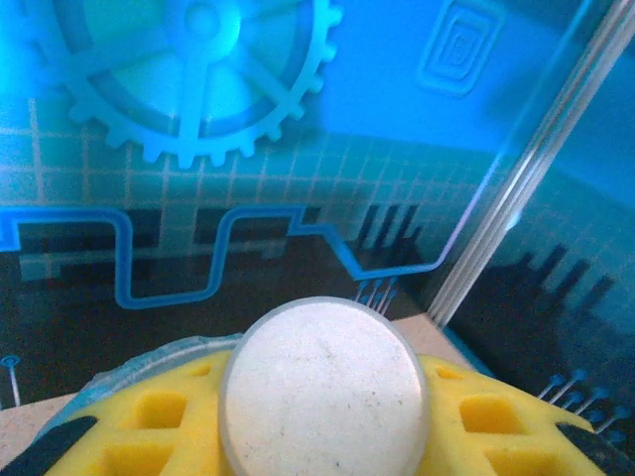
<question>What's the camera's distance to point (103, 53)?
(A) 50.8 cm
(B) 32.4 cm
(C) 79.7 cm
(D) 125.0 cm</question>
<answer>B</answer>
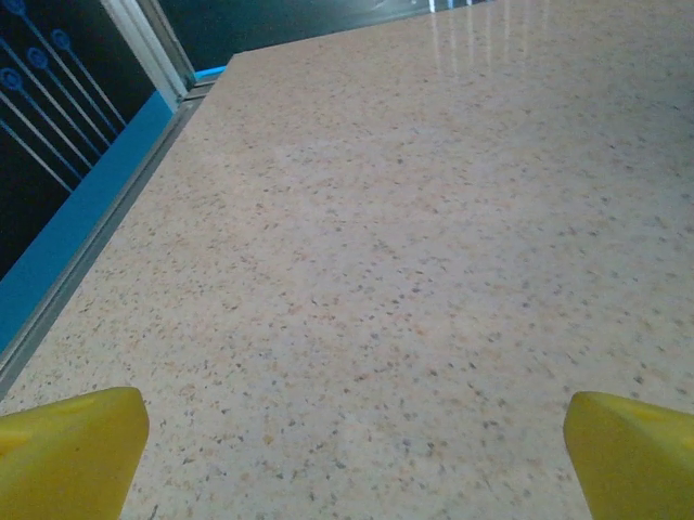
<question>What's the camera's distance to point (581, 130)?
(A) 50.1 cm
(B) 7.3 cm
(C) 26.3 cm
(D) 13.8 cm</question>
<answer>C</answer>
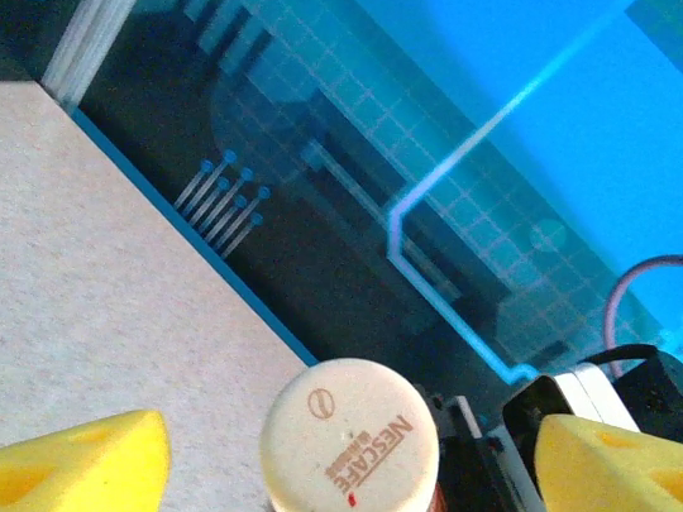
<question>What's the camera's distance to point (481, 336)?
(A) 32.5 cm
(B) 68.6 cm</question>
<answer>B</answer>
